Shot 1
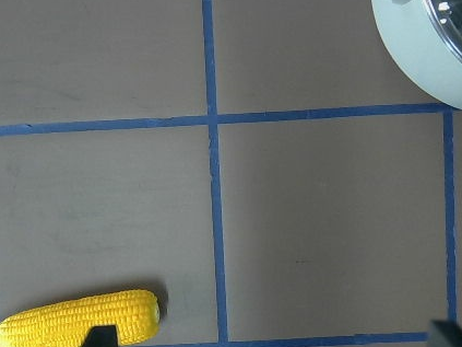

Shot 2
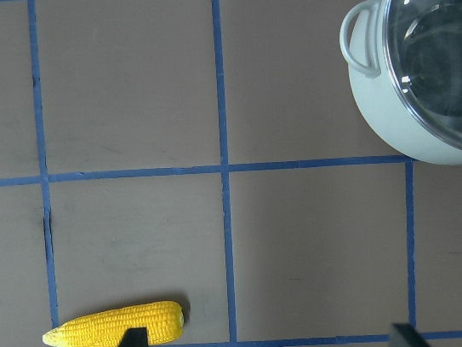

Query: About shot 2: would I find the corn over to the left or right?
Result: left
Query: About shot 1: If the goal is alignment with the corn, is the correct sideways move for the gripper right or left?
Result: left
